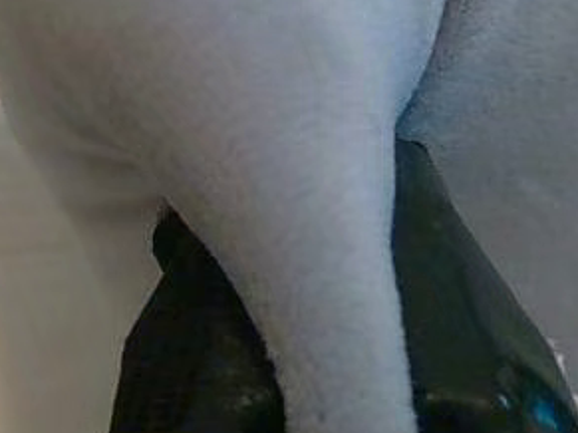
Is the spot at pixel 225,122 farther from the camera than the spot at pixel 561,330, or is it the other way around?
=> the spot at pixel 561,330
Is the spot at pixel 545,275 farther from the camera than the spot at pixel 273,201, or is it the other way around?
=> the spot at pixel 545,275
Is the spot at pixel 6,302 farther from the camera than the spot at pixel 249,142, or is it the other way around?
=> the spot at pixel 6,302
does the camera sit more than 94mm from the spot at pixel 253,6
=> nope
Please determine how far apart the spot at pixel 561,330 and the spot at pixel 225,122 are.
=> 49mm
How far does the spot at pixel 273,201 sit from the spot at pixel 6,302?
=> 319mm
